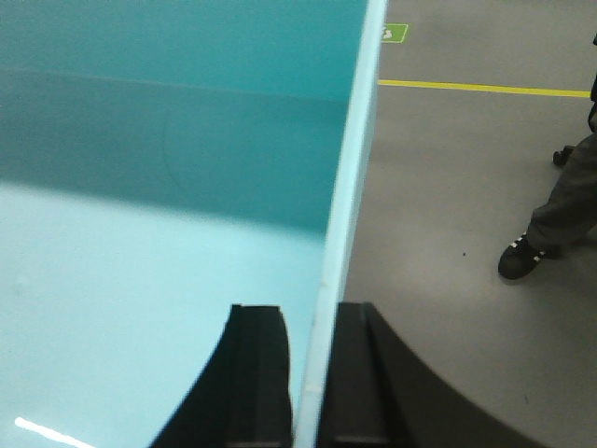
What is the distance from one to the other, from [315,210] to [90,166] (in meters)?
0.115

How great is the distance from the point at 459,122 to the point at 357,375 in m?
1.991

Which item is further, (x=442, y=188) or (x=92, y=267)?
(x=442, y=188)

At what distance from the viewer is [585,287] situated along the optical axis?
56.25 inches

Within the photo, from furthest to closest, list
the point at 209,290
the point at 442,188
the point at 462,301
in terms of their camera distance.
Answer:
the point at 442,188 → the point at 462,301 → the point at 209,290

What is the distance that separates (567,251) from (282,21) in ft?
5.370

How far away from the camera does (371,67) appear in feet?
0.445

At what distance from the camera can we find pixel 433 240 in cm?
156.1

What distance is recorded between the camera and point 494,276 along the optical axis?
1.450 m

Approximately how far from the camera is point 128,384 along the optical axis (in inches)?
7.95

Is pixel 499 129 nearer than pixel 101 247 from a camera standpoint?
No

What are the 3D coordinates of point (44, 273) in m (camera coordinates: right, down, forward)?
(-0.123, 0.030, 0.225)

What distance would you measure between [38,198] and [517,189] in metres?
1.711

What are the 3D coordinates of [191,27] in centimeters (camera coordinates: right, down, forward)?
(-5.4, -9.2, 23.2)

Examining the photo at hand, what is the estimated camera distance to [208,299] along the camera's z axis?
8.44 inches

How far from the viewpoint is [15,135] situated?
240 millimetres

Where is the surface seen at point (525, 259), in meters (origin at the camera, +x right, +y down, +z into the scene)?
(0.721, 0.155, 1.475)

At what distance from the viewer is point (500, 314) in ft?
4.470

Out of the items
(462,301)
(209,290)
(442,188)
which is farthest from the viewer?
(442,188)

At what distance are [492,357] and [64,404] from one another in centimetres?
130.1

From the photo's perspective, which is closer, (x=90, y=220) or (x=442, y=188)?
(x=90, y=220)

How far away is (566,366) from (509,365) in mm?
159

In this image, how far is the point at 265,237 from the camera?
21.9 cm
